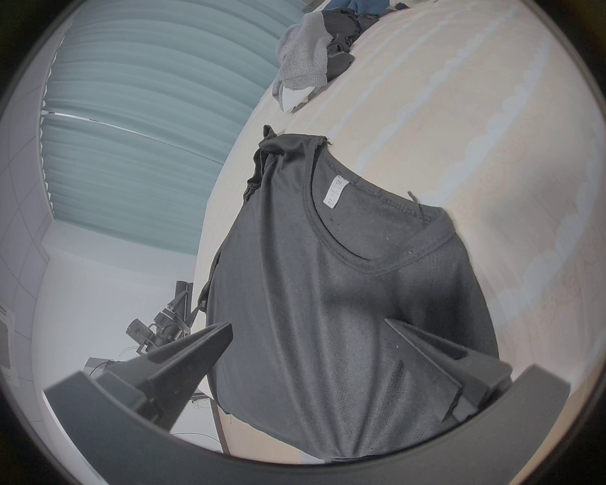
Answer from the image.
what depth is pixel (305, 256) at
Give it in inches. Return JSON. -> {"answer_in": 6.6}
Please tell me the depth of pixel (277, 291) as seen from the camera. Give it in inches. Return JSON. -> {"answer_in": 7.3}
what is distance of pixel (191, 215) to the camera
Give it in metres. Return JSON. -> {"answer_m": 1.774}
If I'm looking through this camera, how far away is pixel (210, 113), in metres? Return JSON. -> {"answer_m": 1.026}
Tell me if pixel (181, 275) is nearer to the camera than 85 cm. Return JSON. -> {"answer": false}
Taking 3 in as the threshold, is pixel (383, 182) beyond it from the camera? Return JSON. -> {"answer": true}
